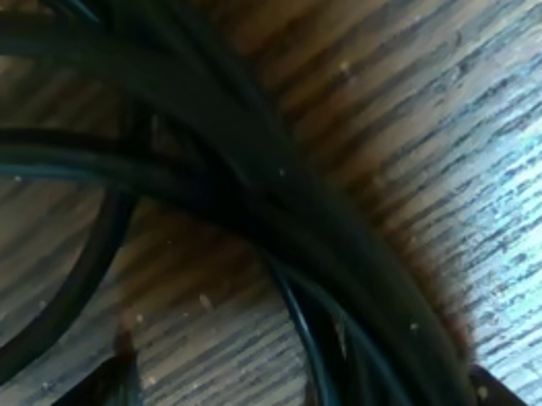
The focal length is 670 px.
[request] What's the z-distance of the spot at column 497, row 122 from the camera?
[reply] around 3.1 inches
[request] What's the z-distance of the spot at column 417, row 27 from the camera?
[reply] around 2.9 inches
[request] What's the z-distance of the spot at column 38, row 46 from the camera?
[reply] around 2.8 inches
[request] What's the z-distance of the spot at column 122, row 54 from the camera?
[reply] around 2.7 inches
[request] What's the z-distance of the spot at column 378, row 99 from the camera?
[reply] around 3.0 inches
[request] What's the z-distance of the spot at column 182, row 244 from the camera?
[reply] around 3.4 inches
